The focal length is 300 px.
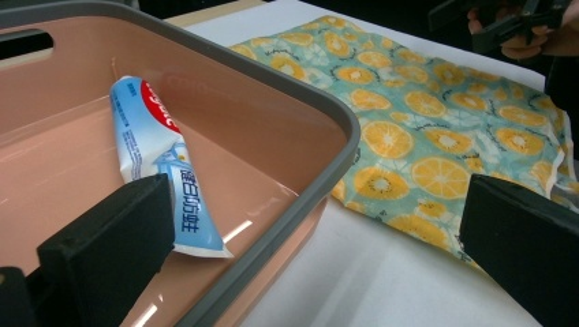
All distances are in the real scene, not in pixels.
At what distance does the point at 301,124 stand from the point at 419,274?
0.415ft

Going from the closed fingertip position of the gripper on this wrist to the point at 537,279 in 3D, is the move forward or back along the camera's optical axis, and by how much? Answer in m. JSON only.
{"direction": "back", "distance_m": 0.047}

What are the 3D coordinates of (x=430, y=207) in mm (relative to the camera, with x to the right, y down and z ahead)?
(108, 34, 223)

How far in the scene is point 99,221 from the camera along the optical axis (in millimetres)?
61

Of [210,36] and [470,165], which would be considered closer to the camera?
[470,165]

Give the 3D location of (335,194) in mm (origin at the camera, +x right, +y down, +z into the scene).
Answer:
(38, 25, 236)

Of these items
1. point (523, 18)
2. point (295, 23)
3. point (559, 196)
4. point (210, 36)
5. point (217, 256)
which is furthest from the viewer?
point (295, 23)

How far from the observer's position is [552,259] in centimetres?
6.2

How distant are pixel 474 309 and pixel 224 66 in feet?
0.750

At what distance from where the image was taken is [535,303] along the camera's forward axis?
0.066 meters

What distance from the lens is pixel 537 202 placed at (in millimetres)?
67

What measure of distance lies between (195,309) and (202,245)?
8.5 cm

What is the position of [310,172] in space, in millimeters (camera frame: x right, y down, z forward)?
(16, 7, 210)

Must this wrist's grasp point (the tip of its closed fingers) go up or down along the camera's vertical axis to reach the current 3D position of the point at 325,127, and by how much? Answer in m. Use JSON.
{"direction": "up", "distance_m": 0.029}

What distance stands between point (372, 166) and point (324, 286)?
0.122 m

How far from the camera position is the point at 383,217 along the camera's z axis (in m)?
0.219

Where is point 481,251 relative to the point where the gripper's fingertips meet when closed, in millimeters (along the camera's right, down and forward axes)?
(41, 17, -34)

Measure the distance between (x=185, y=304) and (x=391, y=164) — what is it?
199 millimetres

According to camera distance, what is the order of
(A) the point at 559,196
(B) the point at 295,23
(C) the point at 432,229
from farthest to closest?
(B) the point at 295,23
(A) the point at 559,196
(C) the point at 432,229

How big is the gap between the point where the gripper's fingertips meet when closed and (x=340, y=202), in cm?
12.7

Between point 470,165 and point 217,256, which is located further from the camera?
point 470,165

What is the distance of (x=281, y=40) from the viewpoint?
392 mm

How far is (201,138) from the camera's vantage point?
0.867 ft

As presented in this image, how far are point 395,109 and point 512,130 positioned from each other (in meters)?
0.126

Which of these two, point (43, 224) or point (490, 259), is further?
point (43, 224)

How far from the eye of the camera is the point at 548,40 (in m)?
0.344

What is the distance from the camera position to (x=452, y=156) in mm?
271
